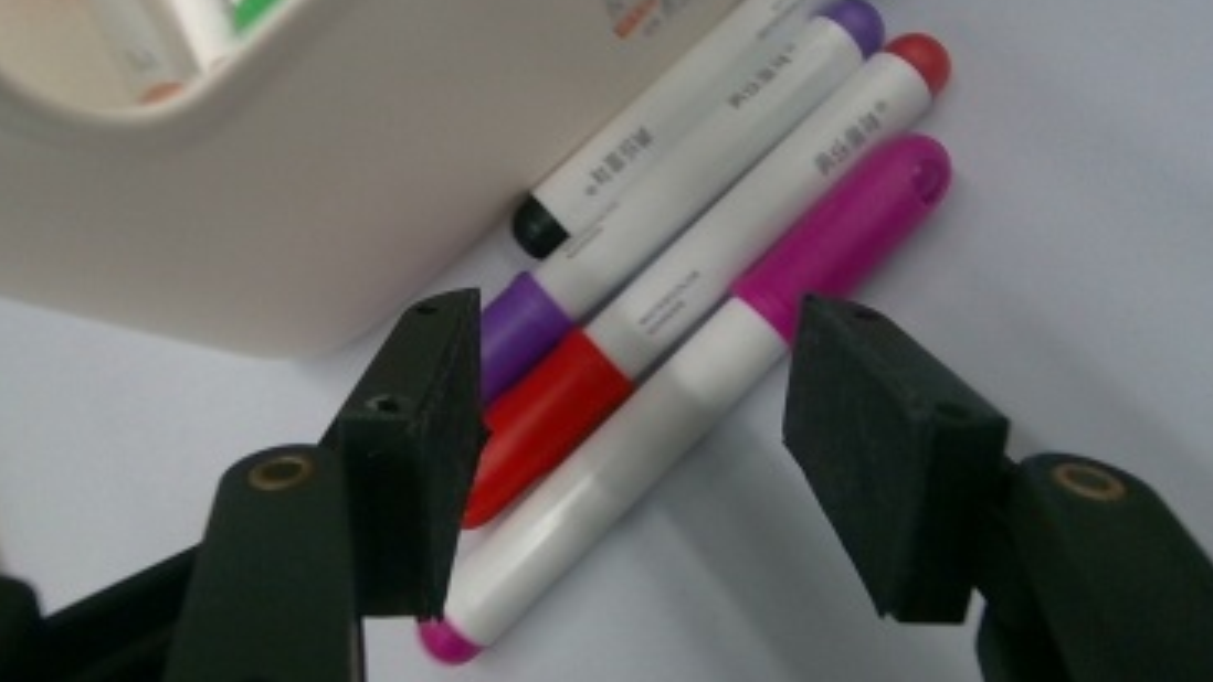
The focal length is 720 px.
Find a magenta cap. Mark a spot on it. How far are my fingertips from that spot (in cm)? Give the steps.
Where the fingertips would meet: at (623, 347), depth ≈ 11.2 cm
Magenta cap: at (866, 216), depth ≈ 13.0 cm
Ahead = object depth - fingertip depth = 13.0 - 11.2 = 1.8 cm
Right of the fingertips ≈ 4.5 cm
Down from the fingertips ≈ -2.2 cm
Straight-line distance = sqrt(ahead^2 + right^2 + down^2) = sqrt(1.8^2 + 4.5^2 + (-2.2)^2) = 5.3 cm
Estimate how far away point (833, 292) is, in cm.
13.1
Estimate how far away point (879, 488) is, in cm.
7.6
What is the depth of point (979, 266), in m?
0.134
